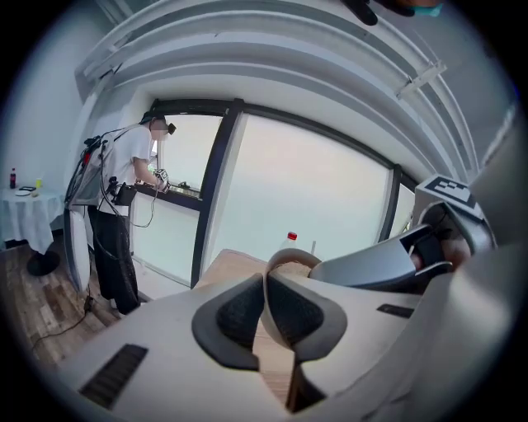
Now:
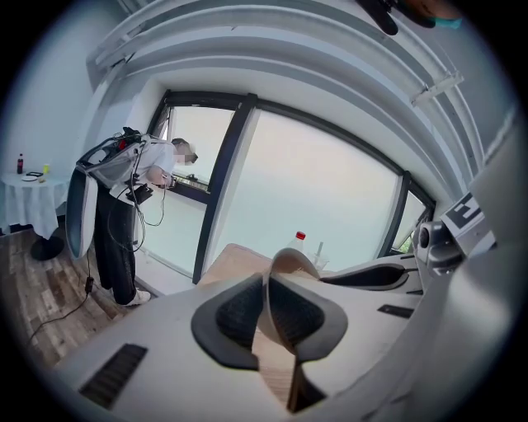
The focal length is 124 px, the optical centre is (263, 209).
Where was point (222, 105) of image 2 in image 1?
[209, 112]
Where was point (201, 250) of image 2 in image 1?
[197, 258]
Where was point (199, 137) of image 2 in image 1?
[188, 145]
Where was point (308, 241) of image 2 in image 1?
[299, 240]
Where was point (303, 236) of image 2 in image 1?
[294, 237]
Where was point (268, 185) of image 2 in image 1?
[260, 189]
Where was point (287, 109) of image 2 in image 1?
[274, 112]
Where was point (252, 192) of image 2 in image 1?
[244, 196]
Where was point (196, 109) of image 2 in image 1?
[184, 117]
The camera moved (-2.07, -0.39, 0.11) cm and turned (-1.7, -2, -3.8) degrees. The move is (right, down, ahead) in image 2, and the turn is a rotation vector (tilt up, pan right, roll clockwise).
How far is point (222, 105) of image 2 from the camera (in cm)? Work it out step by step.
Match in image 1: (209, 112)
Lens distortion: too large to triangulate
Depth by eye ≈ 81.3 cm
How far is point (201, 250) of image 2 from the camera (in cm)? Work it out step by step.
Match in image 1: (197, 258)
Lens distortion: too large to triangulate
Depth by eye ≈ 89.2 cm
